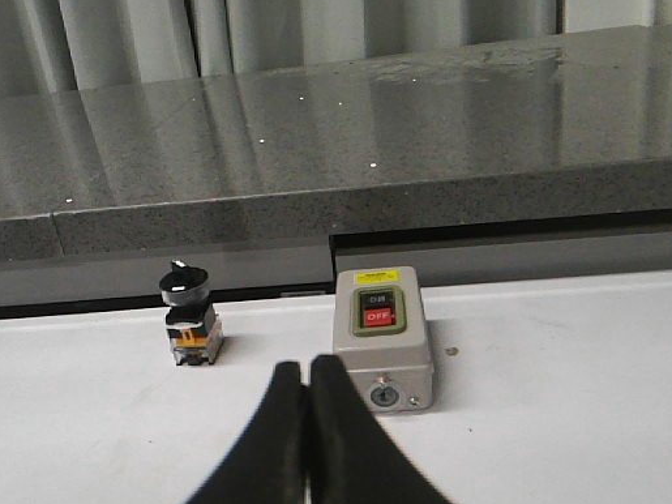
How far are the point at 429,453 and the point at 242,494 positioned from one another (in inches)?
12.29

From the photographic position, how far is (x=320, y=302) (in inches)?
20.89

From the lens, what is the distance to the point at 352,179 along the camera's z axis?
50.9cm

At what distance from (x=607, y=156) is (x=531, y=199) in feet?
0.215

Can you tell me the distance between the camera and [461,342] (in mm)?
458

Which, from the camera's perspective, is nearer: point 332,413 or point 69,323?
point 332,413

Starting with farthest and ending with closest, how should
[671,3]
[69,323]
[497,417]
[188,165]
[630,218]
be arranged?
[671,3] → [188,165] → [69,323] → [630,218] → [497,417]

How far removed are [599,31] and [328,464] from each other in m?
1.085

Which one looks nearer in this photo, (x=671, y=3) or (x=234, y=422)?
(x=234, y=422)

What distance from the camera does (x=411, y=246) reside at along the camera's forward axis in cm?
52.3

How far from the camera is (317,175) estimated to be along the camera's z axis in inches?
20.84

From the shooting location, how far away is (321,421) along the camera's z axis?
9.0cm

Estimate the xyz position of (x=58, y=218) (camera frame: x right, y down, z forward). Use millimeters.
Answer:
(-224, -27, 510)

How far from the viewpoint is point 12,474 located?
0.383m

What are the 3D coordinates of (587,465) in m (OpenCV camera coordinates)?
(0.131, 0.111, 0.349)

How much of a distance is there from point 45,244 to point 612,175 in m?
0.444

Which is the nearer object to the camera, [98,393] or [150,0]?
[98,393]

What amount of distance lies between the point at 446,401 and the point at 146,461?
185 mm

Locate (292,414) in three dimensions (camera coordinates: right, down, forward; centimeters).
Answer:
(-0.6, 2.3, 9.1)

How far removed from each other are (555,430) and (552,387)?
39mm

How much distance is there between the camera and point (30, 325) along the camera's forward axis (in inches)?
21.42

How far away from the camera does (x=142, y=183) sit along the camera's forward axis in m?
0.562

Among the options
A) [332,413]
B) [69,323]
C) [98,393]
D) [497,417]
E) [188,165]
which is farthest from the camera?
[188,165]
